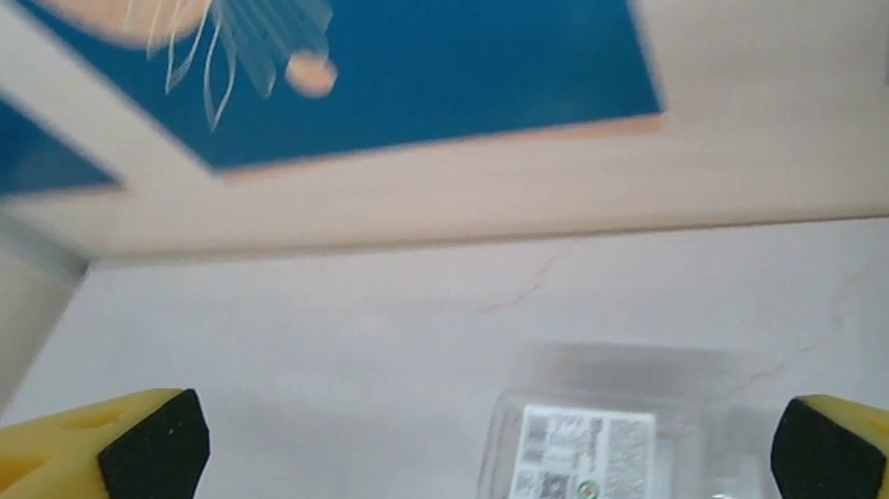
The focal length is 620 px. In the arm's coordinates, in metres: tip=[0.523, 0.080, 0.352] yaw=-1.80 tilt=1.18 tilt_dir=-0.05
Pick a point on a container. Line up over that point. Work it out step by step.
Container: pixel (601, 449)
Going straight down, the gripper lands: below the picture
Offset right in the picture ≈ -0.046 m
Offset up in the picture ≈ 0.081 m
Picture right, in the arm's axes = (cos(yaw), sin(yaw)) = (cos(-1.80), sin(-1.80)) = (-0.227, -0.974)
Picture up, in the arm's axes = (-sin(yaw), cos(yaw)) = (0.974, -0.227)
Move = offset right × picture right + offset up × picture up = -0.046 × (-0.227, -0.974) + 0.081 × (0.974, -0.227) = (0.089, 0.026) m
Target = tip + move = (0.523, 0.080) + (0.089, 0.026) = (0.612, 0.106) m
Distance to move = √(0.089² + 0.026²) = 0.093 m
Lined up already (within 0.02 m)? 0.093 ≥ 0.02, so no
